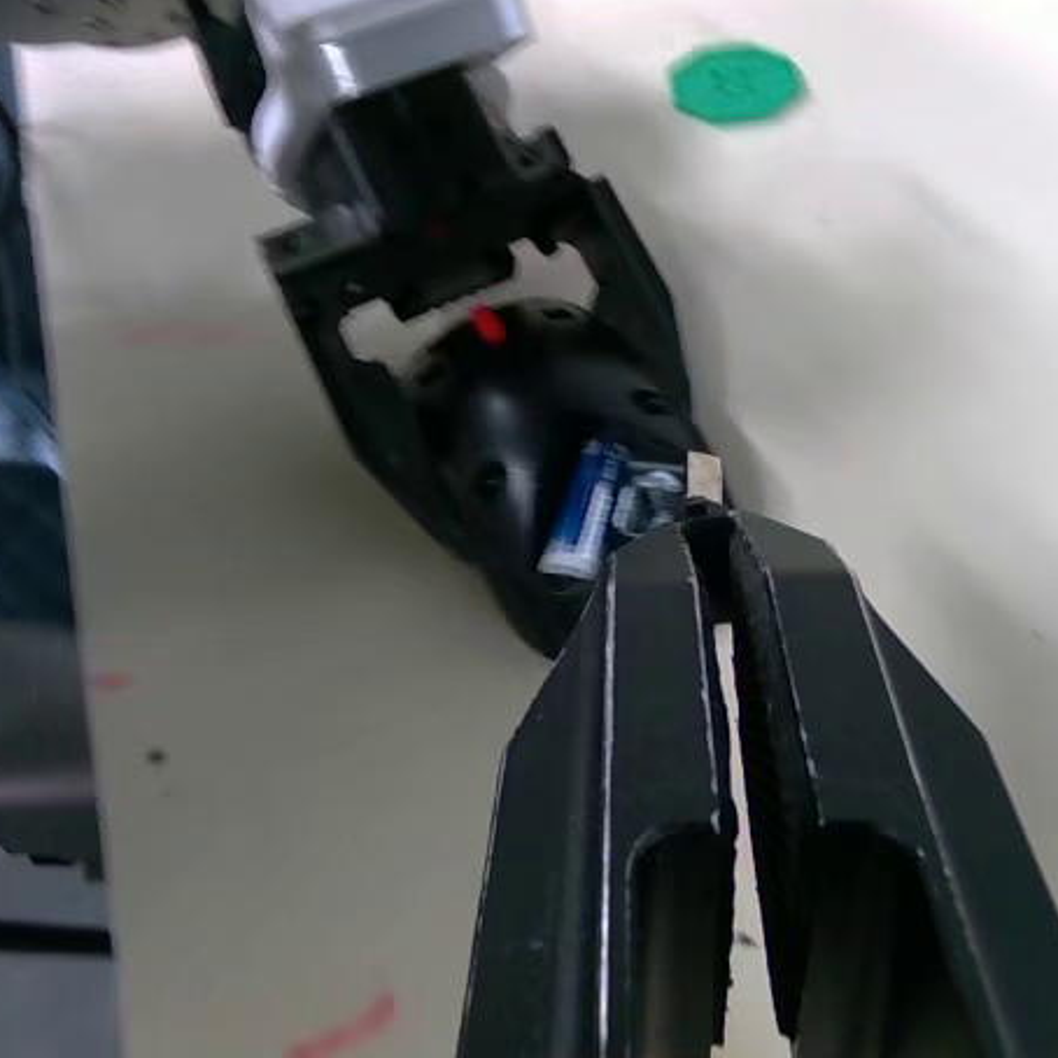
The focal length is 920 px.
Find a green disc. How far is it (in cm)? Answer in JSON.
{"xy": [723, 85], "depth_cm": 33.0}
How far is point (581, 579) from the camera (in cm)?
19.3
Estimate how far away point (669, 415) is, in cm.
21.5
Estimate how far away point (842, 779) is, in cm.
6.1
